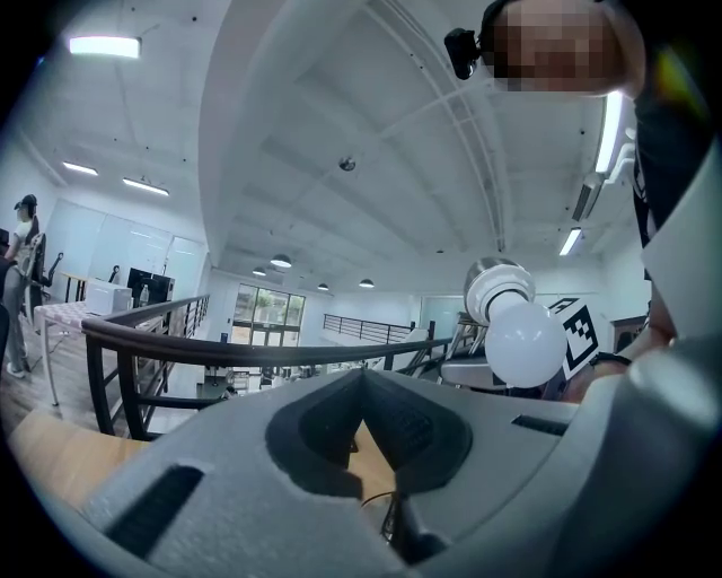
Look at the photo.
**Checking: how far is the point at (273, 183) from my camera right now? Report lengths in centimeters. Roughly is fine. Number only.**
313

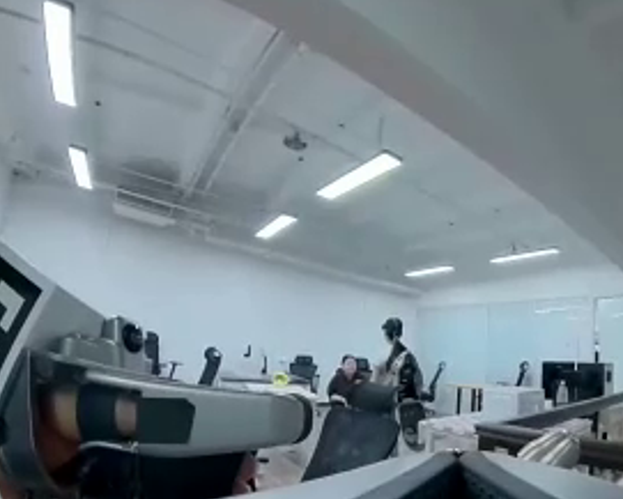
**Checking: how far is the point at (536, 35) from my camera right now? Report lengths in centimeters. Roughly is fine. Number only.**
154

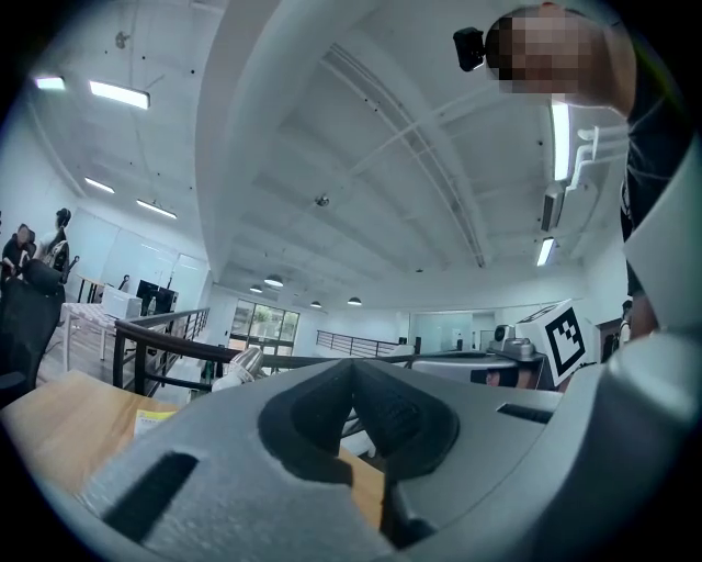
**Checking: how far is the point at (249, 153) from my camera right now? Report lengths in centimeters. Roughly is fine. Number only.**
207

